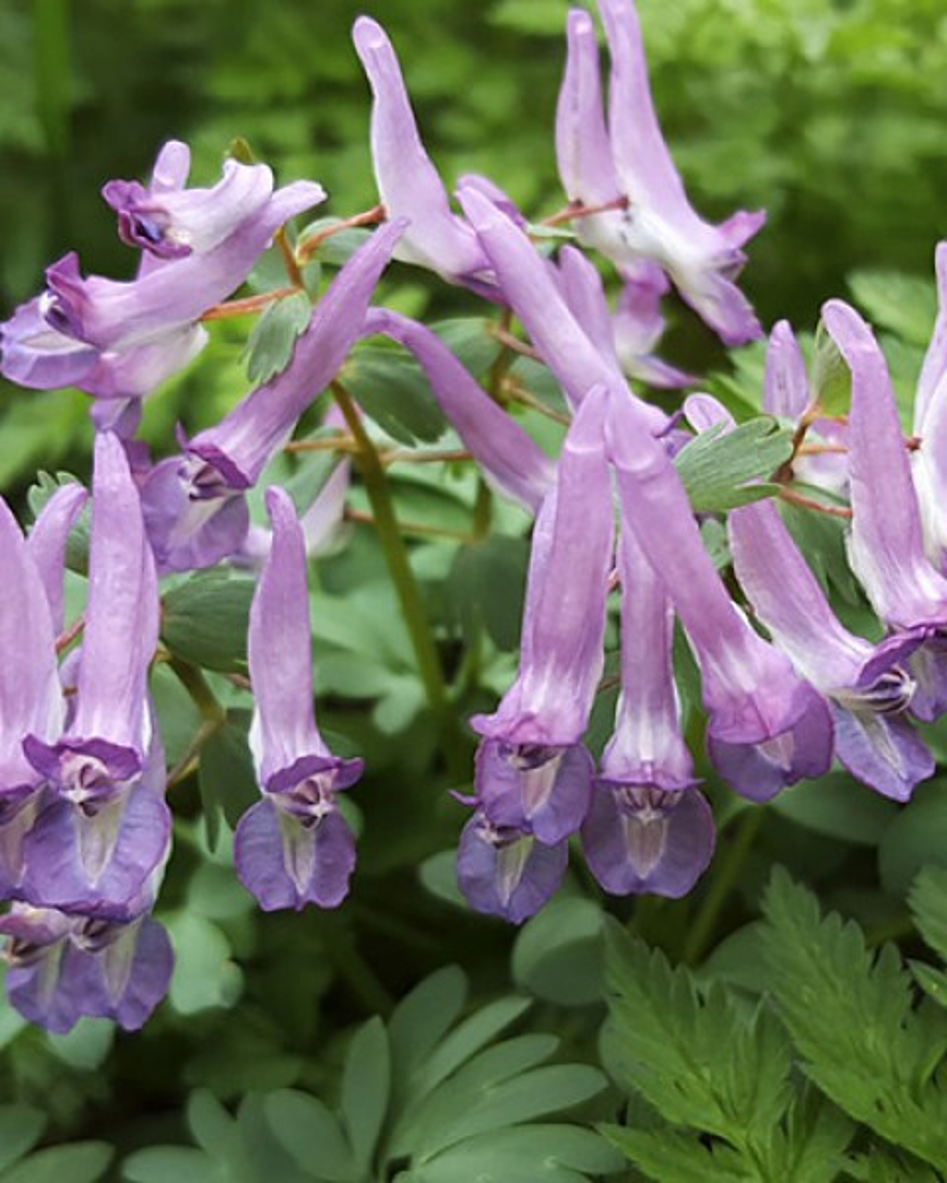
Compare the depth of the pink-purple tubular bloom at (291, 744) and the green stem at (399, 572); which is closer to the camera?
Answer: the pink-purple tubular bloom
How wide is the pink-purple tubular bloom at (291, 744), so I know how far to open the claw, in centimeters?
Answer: 0.5 cm
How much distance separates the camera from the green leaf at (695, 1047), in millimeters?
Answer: 133 mm
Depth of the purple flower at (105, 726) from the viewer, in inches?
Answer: 5.0 in
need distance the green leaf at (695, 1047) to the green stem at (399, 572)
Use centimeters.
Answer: 3.7 cm
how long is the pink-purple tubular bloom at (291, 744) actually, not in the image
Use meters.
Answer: 0.021 m
